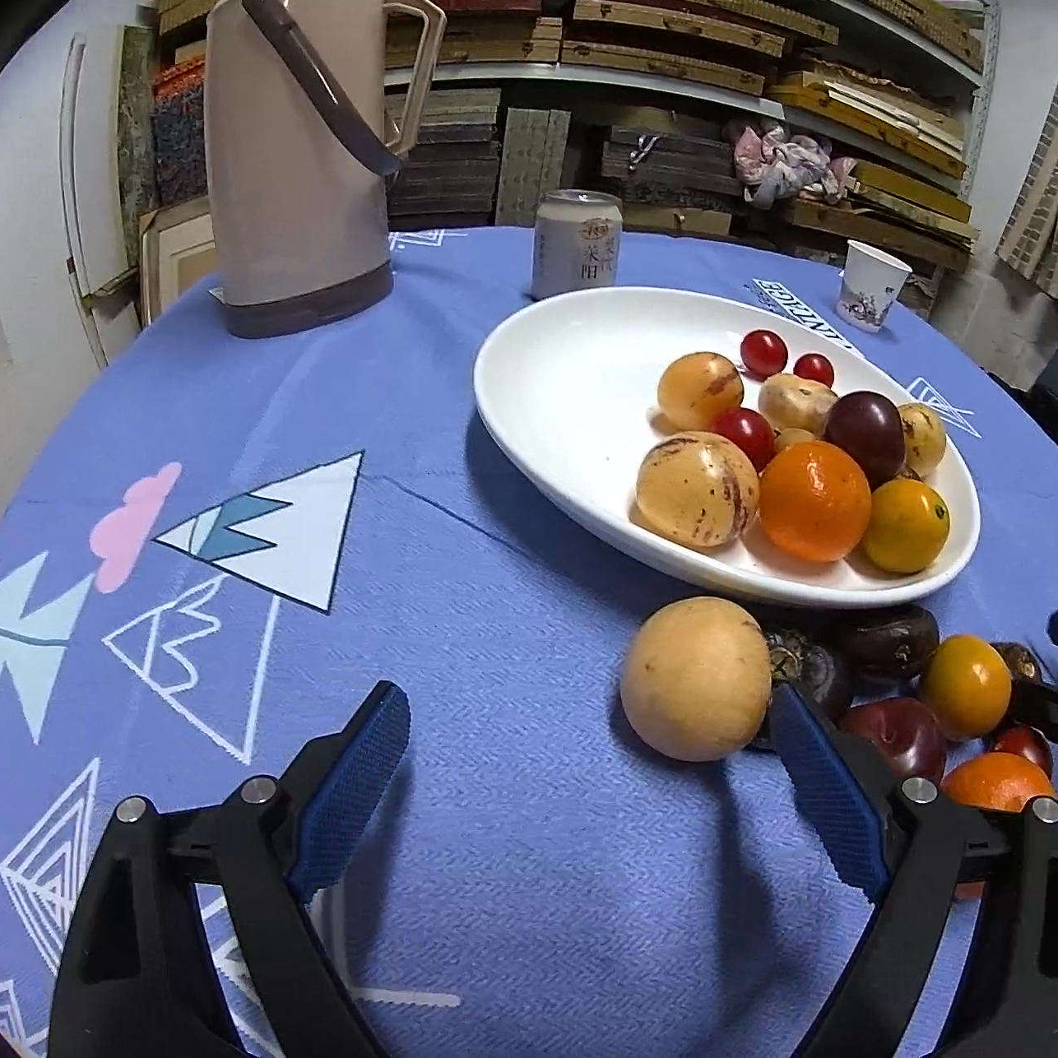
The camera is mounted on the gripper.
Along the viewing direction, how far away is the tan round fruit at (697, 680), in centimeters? 11.9 cm
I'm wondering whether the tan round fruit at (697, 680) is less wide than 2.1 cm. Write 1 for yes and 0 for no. 0
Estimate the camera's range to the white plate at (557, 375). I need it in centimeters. 25.3 cm
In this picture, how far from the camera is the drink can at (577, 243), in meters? 0.311 m
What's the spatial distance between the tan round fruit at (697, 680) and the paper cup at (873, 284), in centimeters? 47.7 cm
